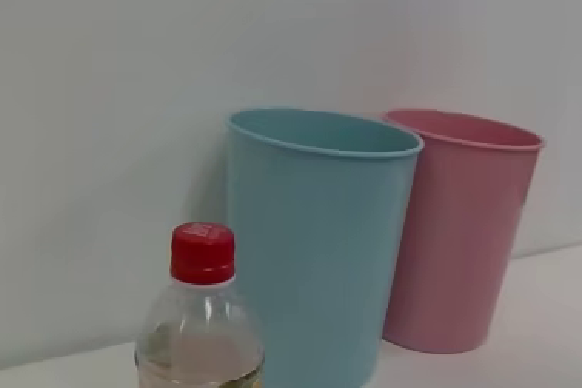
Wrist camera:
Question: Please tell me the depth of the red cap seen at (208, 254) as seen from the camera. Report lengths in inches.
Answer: approximately 11.5 inches

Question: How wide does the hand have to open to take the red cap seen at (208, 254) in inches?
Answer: approximately 1.2 inches

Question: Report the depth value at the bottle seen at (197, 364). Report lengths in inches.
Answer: approximately 11.8 inches

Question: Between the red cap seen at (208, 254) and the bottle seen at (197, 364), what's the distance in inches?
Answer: approximately 2.2 inches

